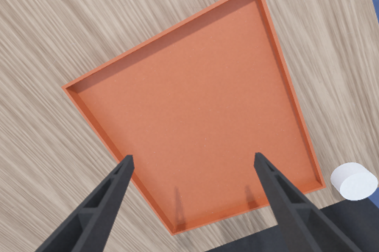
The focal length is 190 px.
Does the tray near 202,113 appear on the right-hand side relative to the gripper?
Yes
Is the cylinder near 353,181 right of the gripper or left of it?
Right
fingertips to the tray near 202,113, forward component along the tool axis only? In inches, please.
About 4.2 in
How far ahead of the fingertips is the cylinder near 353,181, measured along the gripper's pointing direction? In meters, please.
About 0.078 m
